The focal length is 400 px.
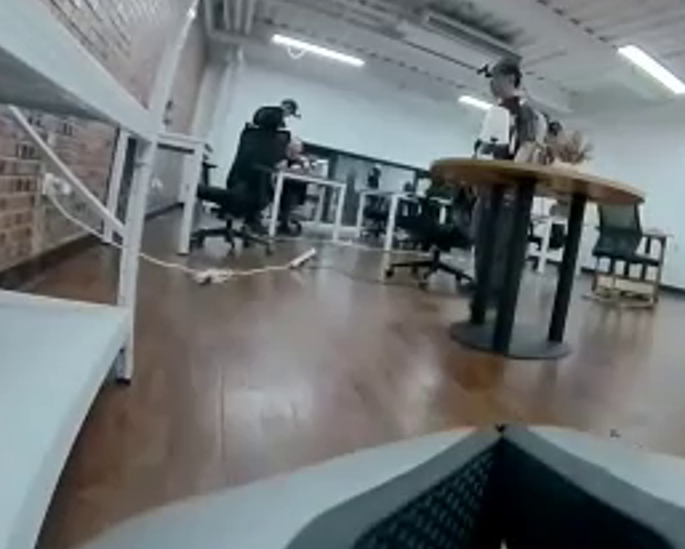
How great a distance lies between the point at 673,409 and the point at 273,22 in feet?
19.216

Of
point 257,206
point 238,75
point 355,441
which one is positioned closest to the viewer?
point 355,441

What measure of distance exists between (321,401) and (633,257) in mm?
2906

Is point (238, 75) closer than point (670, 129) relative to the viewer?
No

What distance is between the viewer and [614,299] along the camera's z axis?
3.034 meters

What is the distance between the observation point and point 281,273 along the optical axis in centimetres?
269.5

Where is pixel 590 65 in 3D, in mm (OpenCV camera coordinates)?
(2823, -2543, 3782)

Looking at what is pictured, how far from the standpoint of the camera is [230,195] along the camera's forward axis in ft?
10.216

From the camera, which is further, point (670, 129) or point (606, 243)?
point (670, 129)

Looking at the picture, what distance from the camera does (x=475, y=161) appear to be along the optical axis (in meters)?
1.327

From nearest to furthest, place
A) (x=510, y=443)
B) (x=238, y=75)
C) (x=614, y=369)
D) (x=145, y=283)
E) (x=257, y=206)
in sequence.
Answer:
(x=510, y=443), (x=614, y=369), (x=145, y=283), (x=257, y=206), (x=238, y=75)

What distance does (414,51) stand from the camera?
15.438 feet

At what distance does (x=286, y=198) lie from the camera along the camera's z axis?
5311 mm

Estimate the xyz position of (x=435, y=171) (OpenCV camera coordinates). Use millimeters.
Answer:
(381, -438, 1667)

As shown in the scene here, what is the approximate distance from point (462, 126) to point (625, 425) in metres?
4.619

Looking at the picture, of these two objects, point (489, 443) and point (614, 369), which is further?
point (614, 369)

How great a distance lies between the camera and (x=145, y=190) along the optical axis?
0.984m

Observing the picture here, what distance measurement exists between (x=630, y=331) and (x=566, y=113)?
388.1 centimetres

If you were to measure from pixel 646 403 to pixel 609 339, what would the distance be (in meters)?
0.844

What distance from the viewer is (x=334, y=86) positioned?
5.078 meters

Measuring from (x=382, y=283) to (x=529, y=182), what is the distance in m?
1.547

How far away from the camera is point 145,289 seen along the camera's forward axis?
1864 mm

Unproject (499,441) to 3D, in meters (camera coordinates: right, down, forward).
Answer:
(0.038, 0.045, 0.098)
